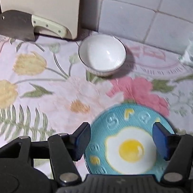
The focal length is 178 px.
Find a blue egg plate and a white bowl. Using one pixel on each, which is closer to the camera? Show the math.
Blue egg plate: pixel (129, 144), depth ≈ 36.8 cm
White bowl: pixel (102, 54), depth ≈ 47.6 cm
Depths: 36.8 < 47.6
Answer: blue egg plate
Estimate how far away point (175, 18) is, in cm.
45.4
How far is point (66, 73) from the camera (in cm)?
44.9
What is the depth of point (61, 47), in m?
0.483
